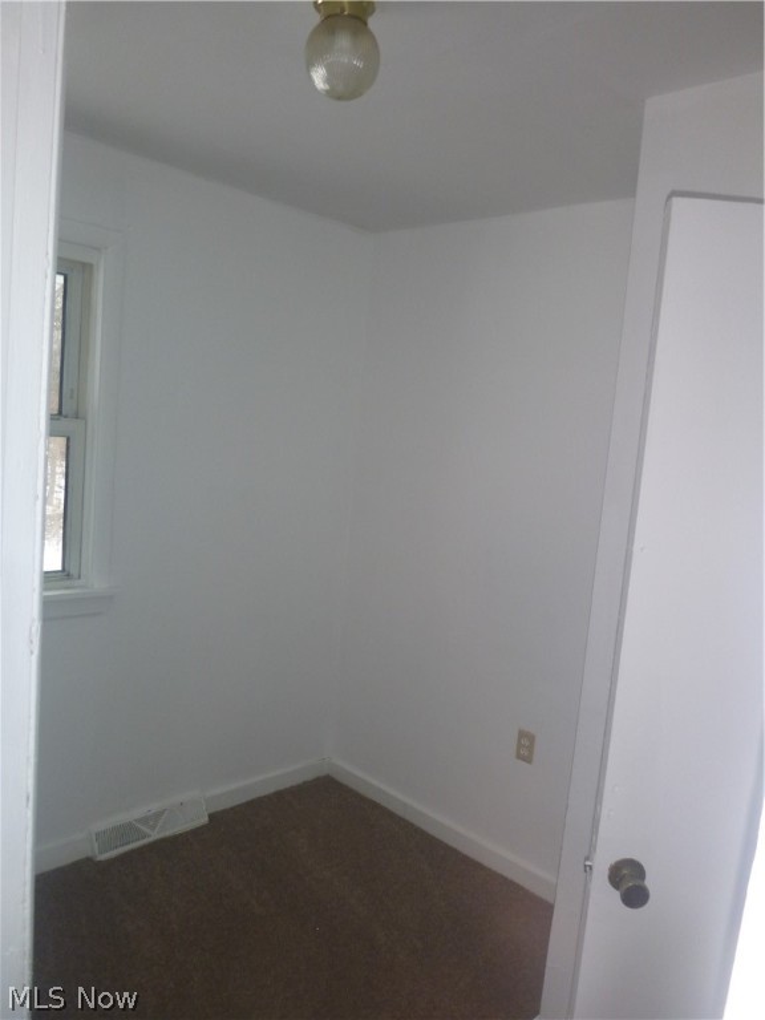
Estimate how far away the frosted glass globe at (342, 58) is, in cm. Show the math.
Opposite edges: (343, 1), (343, 102)
Actual span ≈ 20.6 cm
Apparent span = 102 - 1 = 101 px
Focal length ≈ 740 px
Distance = focal length · actual span / apparent span = 740 · 20.6 / 101 = 150.9 cm
